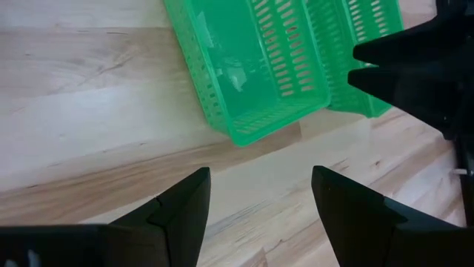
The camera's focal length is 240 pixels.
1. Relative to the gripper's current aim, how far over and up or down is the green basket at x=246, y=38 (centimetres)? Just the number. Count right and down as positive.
-0.4, -6.6
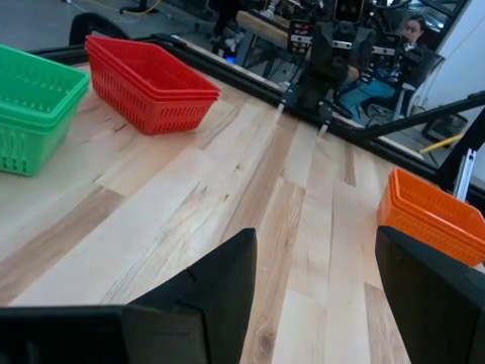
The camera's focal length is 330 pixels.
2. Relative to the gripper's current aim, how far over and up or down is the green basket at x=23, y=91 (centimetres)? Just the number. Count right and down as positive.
-28.0, -3.3
